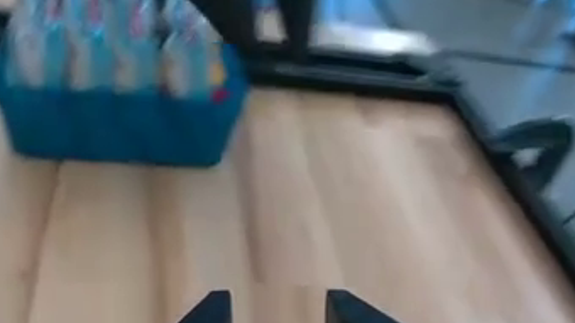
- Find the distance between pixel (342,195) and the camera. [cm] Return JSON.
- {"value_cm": 45.7}
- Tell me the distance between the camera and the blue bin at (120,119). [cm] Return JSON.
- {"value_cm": 39.4}
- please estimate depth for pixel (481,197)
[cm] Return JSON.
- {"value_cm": 50.2}
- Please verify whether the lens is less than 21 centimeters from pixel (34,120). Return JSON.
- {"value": false}
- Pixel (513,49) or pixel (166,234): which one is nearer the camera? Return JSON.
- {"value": "pixel (166,234)"}
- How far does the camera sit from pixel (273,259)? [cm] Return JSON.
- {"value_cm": 38.1}
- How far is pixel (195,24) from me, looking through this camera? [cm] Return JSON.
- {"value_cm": 40.3}
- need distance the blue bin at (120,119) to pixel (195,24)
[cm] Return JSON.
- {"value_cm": 8.7}
